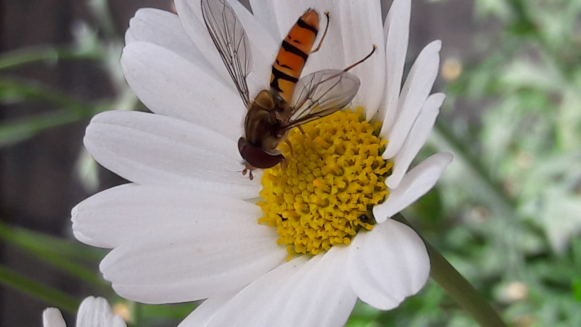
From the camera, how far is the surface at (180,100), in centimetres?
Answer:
6.3 centimetres.
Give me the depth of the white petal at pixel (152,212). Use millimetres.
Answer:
60 millimetres.
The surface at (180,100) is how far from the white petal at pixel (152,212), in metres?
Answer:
0.008 metres.
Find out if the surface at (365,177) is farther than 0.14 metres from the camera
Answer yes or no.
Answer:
No.
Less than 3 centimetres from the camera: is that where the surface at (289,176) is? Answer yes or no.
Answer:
No.
